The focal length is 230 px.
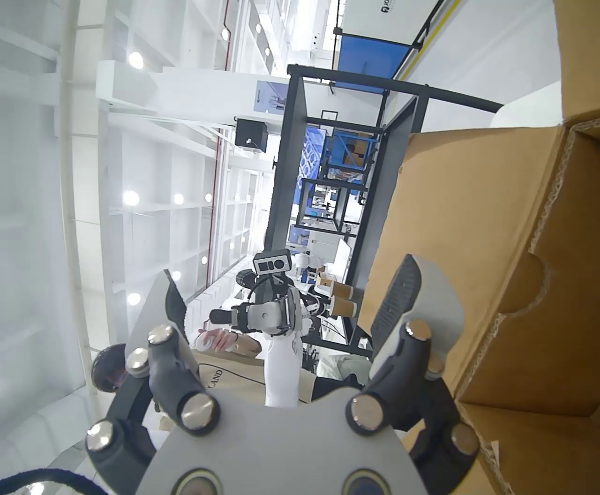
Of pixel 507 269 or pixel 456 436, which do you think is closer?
pixel 456 436

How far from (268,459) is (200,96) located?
351.7 centimetres

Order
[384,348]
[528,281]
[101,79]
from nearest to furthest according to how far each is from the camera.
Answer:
[384,348]
[528,281]
[101,79]

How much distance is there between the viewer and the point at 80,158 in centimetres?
253.5

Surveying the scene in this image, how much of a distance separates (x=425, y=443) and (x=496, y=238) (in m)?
0.164

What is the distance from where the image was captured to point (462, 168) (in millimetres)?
180

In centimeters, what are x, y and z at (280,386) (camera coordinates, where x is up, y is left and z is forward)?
(-29.5, 2.4, 48.5)

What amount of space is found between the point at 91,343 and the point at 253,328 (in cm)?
409.6

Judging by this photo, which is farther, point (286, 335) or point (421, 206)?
point (286, 335)

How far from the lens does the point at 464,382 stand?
0.183 meters

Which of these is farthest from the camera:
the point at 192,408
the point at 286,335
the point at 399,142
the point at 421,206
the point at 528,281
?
the point at 399,142

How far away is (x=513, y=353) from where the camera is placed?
16.6cm

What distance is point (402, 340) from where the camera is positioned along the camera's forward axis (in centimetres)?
7.3

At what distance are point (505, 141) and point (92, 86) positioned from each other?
11.963 feet

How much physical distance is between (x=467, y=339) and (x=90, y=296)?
13.087 feet

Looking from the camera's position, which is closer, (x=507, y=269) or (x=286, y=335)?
(x=507, y=269)

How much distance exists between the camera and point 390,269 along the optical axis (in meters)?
0.234

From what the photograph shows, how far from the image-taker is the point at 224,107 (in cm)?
275.2

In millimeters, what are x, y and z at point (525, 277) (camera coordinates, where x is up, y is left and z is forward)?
(-21, -171, 153)

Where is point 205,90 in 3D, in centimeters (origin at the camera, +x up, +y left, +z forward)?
(196.3, 107.2, 272.3)

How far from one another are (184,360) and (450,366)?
218mm

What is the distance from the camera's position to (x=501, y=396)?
0.577 ft

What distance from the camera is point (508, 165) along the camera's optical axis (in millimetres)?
155
